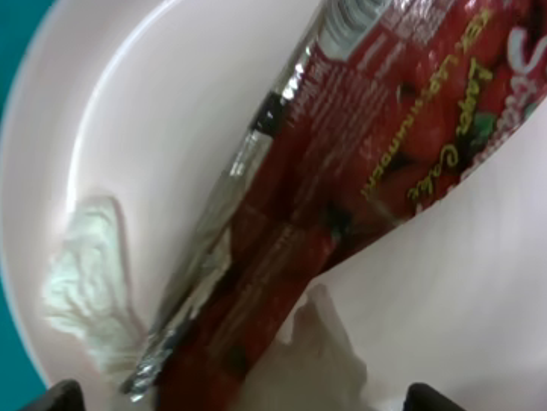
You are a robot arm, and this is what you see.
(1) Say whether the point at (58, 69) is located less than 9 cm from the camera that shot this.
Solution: No.
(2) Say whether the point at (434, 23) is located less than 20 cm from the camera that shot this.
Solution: Yes.
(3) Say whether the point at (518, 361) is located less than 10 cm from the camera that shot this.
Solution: No.
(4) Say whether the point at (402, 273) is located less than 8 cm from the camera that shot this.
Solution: No.
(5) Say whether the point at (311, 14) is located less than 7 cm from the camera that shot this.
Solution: No.
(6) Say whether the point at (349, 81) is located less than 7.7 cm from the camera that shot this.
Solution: No.
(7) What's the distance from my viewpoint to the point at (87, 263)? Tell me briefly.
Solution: Depth: 15 cm.
